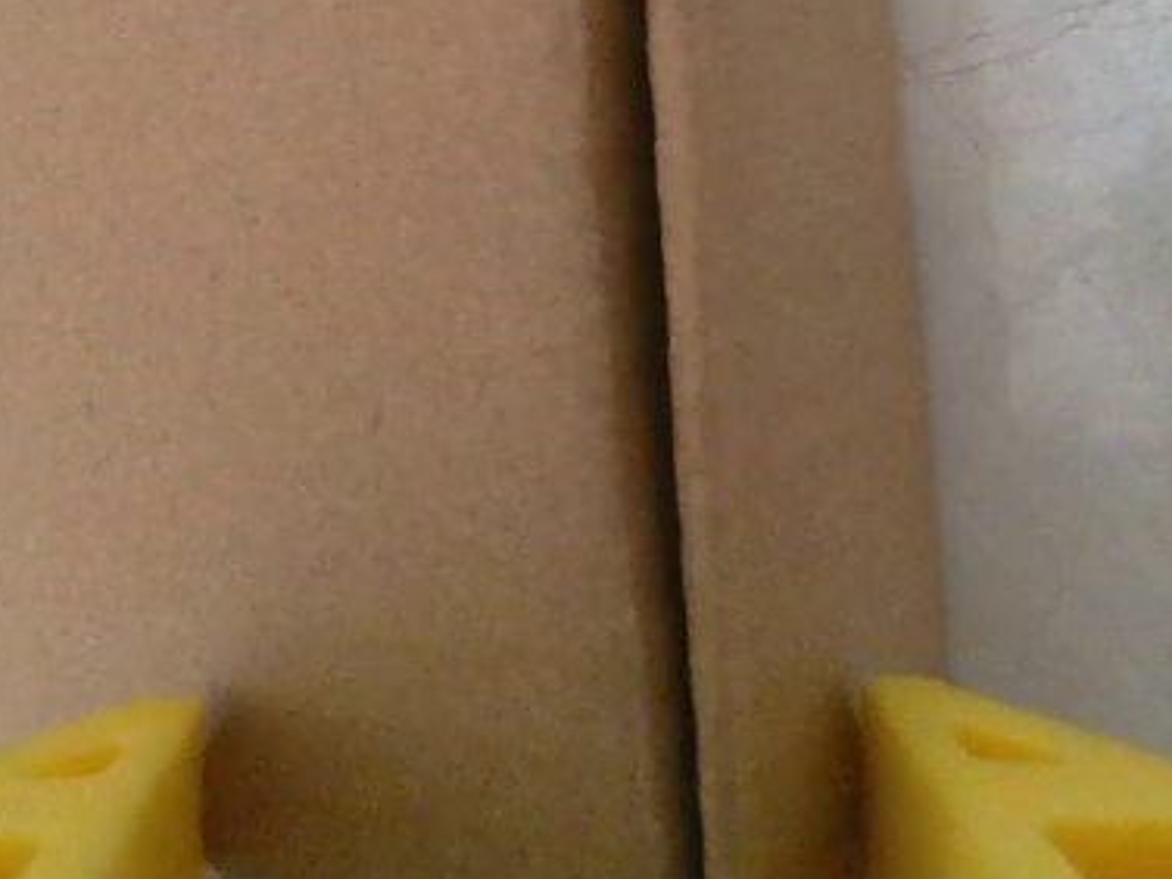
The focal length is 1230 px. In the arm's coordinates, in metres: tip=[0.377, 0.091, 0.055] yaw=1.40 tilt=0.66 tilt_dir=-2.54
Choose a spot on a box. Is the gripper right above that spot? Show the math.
Box: at (157, 163)
Where the gripper would land: (535, 752)
Error right in the image ≈ -0.024 m
Error up in the image ≈ 0.046 m
Image right, in the arm's axes = (cos(yaw), sin(yaw)) = (cos(1.40), sin(1.40)) = (0.170, 0.985)
Image up, in the arm's axes = (-sin(yaw), cos(yaw)) = (-0.985, 0.170)
Move = error right · image right + error up · image up = -0.024 · (0.170, 0.985) + 0.046 · (-0.985, 0.170) = (-0.049, -0.016) m
Goal = tip + move = (0.377, 0.091) + (-0.049, -0.016) = (0.328, 0.075) m
Distance to move = √((-0.049)² + (-0.016)²) = 0.052 m
Lined up (within 0.02 m)? 0.052 ≥ 0.02, so no
